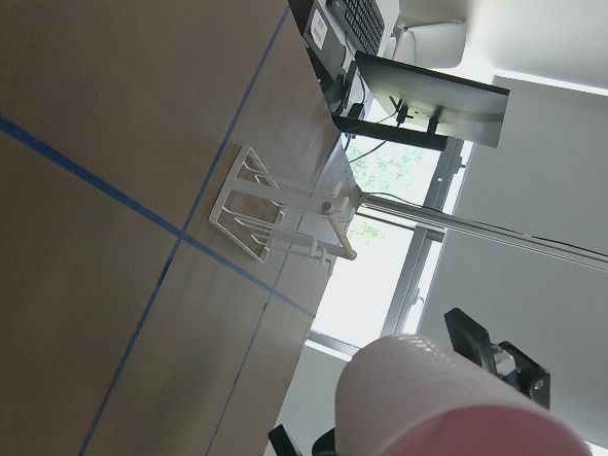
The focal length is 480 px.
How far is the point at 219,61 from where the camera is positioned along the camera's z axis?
631 mm

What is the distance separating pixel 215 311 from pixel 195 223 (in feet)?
0.649

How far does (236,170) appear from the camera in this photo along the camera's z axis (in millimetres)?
730

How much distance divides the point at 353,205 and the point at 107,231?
0.963m

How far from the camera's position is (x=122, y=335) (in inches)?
23.93

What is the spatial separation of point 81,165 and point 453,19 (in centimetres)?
236.9

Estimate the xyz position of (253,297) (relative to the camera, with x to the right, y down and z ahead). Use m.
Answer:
(-0.099, 0.138, 0.947)

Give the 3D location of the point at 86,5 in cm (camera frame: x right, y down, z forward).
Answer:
(-19.4, -19.9, 42.7)

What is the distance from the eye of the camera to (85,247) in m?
0.508

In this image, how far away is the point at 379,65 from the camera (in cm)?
98.2

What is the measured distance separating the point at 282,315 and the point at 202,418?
317 mm

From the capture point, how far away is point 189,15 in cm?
55.3

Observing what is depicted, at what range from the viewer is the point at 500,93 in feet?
2.962

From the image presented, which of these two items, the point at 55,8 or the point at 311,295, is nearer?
the point at 55,8

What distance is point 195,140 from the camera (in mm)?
633

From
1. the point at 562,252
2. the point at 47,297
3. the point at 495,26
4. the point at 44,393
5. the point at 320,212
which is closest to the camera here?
the point at 47,297

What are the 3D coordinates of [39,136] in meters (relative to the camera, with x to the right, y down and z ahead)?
(-0.233, -0.081, 0.422)

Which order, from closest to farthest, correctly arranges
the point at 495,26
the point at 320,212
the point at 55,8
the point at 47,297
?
the point at 55,8 → the point at 47,297 → the point at 320,212 → the point at 495,26

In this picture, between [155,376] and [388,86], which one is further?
[388,86]

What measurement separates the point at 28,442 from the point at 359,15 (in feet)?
3.896

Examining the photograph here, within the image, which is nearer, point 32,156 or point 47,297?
point 32,156

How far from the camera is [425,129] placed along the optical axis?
4.393 ft

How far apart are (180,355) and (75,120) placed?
424 millimetres
